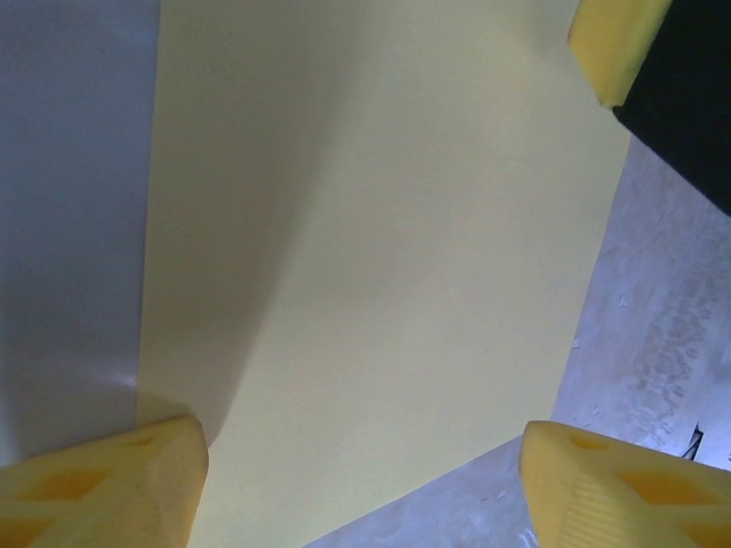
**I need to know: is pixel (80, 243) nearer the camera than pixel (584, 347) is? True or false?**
true

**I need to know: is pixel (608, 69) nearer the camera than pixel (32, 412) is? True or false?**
false

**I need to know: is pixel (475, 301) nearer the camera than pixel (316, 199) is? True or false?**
false

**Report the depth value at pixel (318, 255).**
10.1cm

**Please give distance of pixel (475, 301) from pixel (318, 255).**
6.9cm

